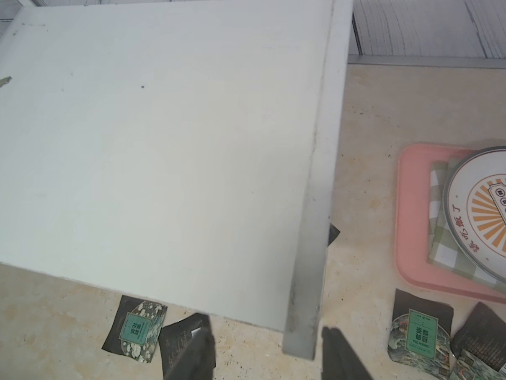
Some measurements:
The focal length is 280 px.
How much more must the gripper move forward for its fingers to be level with the green checked cloth near x=438, y=250?
25.7cm
Please say if the green checked cloth near x=438, y=250 is on the left or right of the tool.
right
